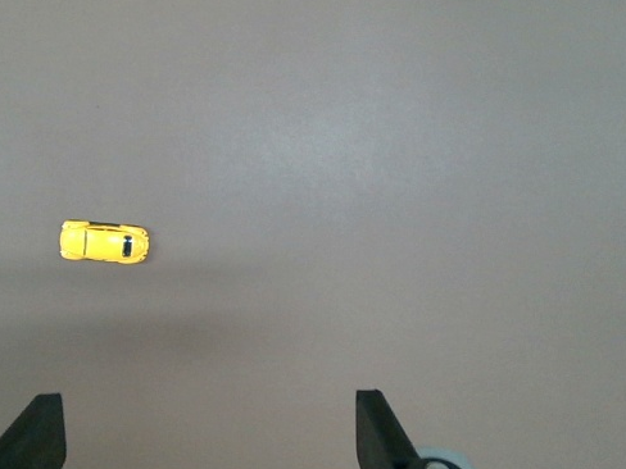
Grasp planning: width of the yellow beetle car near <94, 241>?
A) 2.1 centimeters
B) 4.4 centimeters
B) 4.4 centimeters
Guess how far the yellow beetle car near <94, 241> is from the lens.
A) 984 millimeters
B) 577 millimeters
B) 577 millimeters
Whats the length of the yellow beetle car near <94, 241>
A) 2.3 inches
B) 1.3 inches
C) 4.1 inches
C) 4.1 inches
